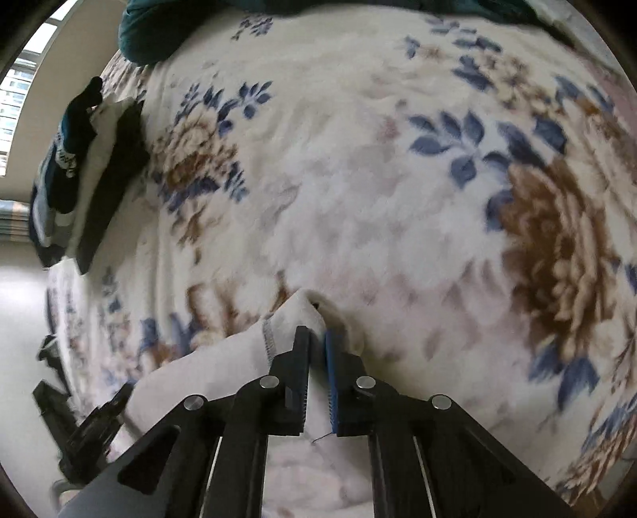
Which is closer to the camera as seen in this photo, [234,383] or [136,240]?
[234,383]

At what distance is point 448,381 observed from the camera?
5.57 inches

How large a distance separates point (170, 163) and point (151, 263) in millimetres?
131

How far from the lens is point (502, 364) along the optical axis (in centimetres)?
12.8

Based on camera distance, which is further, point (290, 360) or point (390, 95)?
point (390, 95)

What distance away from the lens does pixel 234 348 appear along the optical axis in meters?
0.148

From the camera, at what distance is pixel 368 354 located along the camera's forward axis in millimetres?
163

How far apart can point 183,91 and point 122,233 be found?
23.4cm

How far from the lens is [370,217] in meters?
0.170

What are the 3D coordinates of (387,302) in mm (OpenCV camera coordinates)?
(48, 22, 162)

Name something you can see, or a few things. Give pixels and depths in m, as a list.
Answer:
- blanket (358, 179): 0.174 m
- white garment (223, 367): 0.149 m

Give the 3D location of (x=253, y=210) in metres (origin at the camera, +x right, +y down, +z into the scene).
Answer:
(-0.055, -0.051, 0.204)

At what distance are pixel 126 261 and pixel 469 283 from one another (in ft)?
1.320

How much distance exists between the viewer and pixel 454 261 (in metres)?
0.148

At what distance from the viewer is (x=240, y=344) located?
0.146 metres

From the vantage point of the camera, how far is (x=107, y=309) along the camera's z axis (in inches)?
11.72

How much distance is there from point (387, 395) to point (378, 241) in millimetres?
116
